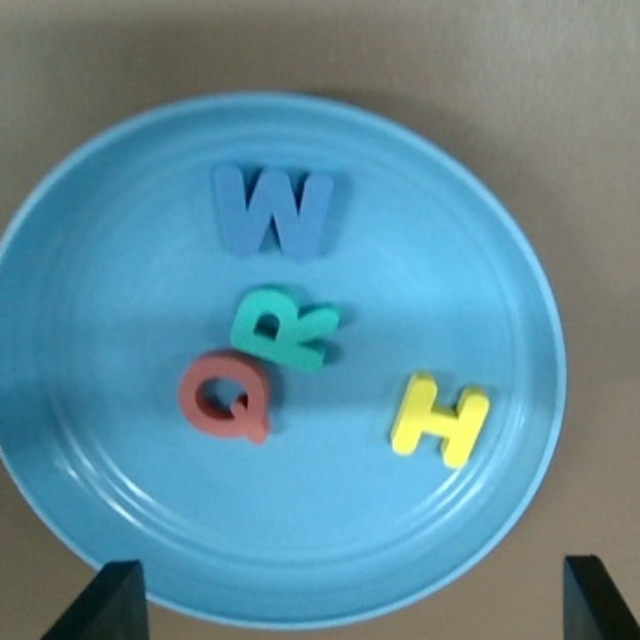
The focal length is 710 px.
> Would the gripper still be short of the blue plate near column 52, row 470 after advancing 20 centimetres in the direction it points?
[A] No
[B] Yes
[A]
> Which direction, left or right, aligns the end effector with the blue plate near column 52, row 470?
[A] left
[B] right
[A]
